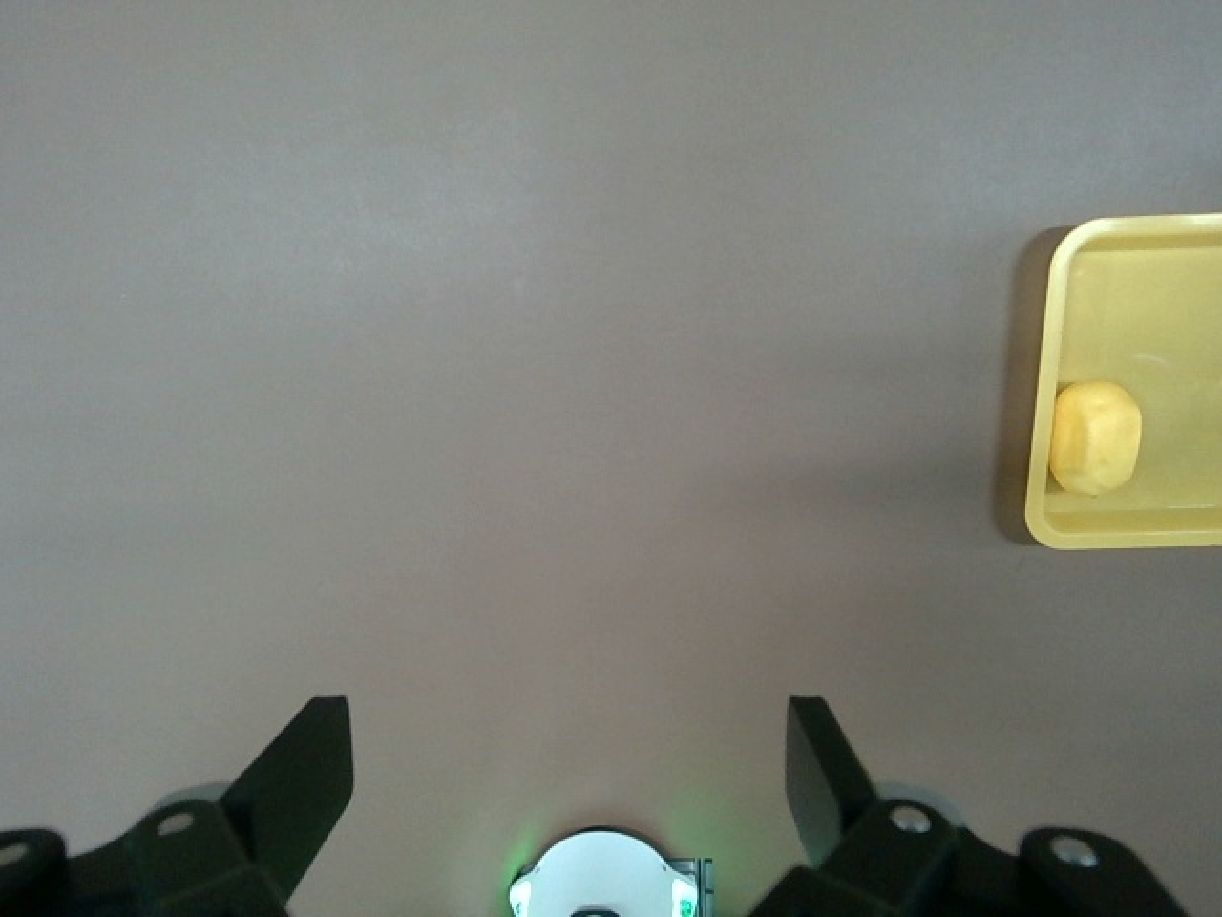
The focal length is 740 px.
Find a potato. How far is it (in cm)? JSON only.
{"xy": [1095, 436], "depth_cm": 57.2}
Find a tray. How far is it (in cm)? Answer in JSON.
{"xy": [1146, 308], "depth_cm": 58.7}
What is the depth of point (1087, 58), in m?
0.54
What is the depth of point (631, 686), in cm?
68.5
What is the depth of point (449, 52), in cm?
56.0
